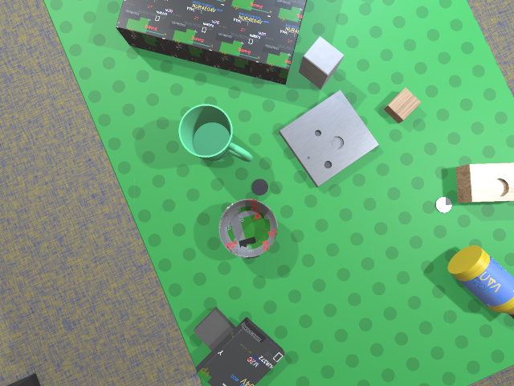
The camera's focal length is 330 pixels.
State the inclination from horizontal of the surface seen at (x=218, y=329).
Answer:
approximately 0 deg
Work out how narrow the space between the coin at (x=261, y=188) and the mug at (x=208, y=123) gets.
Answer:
approximately 36 millimetres
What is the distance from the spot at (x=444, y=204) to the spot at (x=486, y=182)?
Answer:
approximately 61 millimetres
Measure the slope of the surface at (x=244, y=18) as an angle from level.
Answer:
approximately 0 deg
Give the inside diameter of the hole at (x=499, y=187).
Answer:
approximately 26 millimetres
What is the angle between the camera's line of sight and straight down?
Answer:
approximately 3 deg
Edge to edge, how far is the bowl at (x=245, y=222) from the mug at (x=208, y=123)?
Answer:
approximately 52 millimetres
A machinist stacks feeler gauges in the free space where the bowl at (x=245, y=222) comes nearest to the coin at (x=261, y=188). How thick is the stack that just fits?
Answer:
approximately 23 millimetres
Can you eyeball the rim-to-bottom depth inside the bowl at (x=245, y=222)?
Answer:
approximately 32 millimetres
